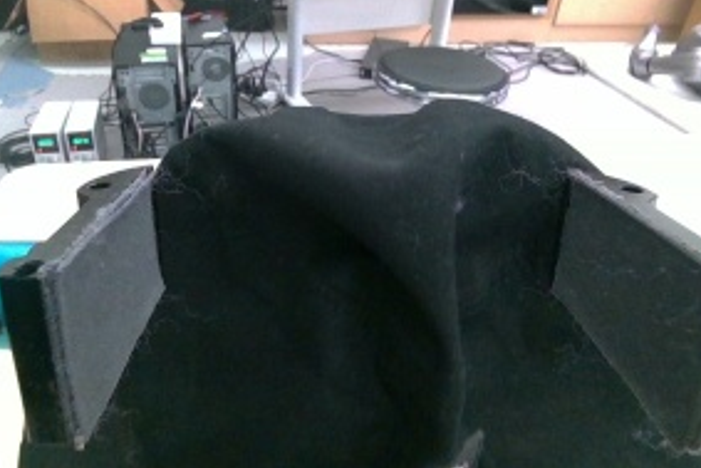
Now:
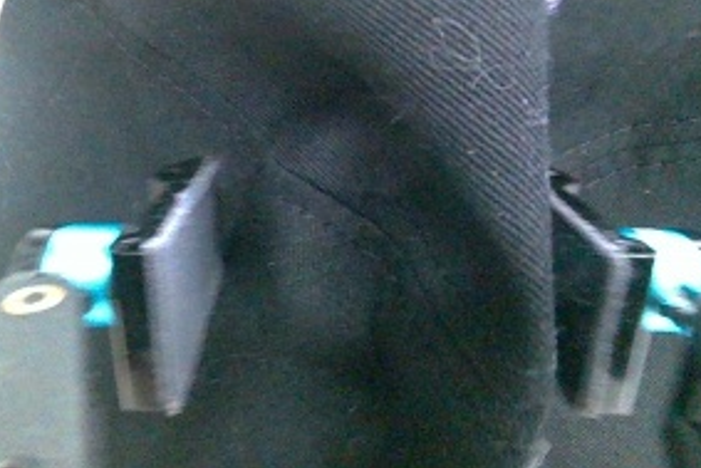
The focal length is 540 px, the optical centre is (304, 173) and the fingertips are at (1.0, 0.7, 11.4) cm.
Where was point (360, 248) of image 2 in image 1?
[368, 327]
